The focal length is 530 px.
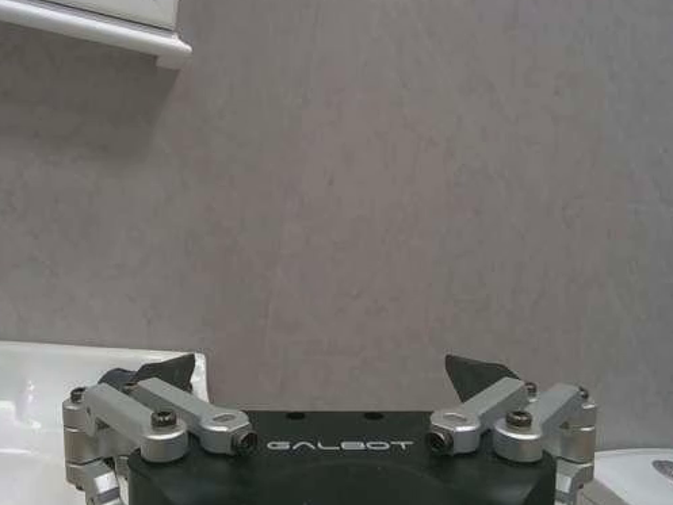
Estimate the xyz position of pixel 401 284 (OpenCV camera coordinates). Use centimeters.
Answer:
(9.6, 4.9, 81.0)

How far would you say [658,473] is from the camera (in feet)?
3.157

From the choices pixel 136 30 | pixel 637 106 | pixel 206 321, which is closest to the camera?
pixel 136 30

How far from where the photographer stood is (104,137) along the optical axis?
24.40 inches

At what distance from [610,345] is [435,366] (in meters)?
0.352

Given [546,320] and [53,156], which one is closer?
[53,156]

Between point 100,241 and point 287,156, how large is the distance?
265 millimetres

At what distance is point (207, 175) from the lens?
674mm

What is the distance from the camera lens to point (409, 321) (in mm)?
828

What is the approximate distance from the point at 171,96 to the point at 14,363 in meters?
0.378

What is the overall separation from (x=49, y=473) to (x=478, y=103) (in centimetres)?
72.7

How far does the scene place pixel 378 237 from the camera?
78.0 cm

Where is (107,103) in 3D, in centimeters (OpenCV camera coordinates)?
(-27.5, -17.9, 61.2)

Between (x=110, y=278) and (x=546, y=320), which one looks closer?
(x=110, y=278)

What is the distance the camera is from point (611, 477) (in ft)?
3.057

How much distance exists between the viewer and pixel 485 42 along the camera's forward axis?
774mm

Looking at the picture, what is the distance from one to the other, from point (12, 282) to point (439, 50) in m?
0.642

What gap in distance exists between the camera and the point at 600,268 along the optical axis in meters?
0.938

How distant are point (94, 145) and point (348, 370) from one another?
0.478 m

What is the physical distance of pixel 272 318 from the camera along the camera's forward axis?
0.749 metres

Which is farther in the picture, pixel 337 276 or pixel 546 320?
pixel 546 320

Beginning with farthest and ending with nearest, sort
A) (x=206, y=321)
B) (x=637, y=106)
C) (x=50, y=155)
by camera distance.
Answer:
1. (x=637, y=106)
2. (x=206, y=321)
3. (x=50, y=155)

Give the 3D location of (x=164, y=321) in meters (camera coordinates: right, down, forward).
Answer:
(-0.230, 0.092, 0.695)
